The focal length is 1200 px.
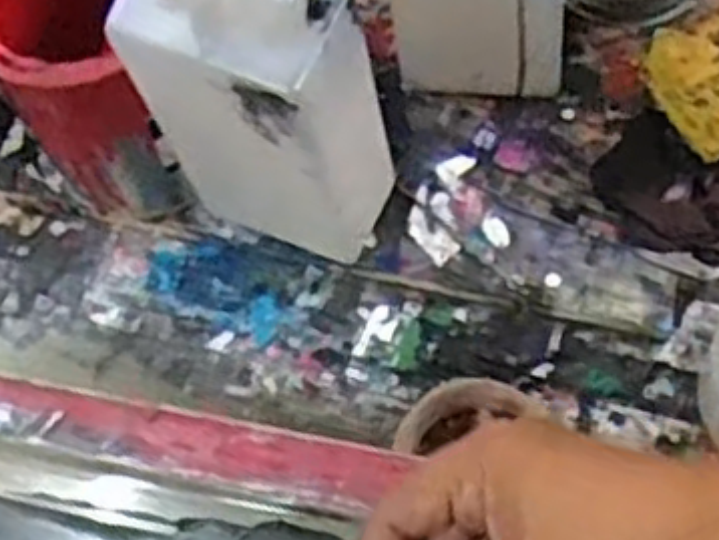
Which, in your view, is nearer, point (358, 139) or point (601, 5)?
point (358, 139)

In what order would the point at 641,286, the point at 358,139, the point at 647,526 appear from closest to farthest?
the point at 647,526 → the point at 358,139 → the point at 641,286

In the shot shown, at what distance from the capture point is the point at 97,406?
0.619m

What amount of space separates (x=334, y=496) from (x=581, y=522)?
0.204 metres

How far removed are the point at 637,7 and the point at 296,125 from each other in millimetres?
279

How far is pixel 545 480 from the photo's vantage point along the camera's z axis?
0.402 meters

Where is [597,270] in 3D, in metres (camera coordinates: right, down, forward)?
(0.133, 0.000, 0.660)

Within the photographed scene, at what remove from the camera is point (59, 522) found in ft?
2.084

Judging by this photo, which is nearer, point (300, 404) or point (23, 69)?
point (23, 69)

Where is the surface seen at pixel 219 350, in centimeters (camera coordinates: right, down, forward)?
(-7.6, 4.4, 68.7)

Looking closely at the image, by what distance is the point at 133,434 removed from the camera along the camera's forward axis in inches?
23.98

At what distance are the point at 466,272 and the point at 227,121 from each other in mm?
176

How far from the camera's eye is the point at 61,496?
642 mm

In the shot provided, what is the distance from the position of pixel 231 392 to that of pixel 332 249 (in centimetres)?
9.5

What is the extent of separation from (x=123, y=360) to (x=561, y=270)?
248 mm

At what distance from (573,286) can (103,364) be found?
264 mm

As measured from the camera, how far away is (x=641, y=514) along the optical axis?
0.387 metres

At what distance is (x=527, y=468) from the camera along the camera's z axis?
1.329 ft

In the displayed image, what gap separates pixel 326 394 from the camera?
0.669m

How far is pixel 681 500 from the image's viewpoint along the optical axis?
0.385 metres

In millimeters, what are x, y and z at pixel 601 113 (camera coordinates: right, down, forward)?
(144, -93, 698)

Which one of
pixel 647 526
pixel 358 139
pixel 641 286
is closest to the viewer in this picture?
pixel 647 526

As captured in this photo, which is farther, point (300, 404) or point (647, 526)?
point (300, 404)
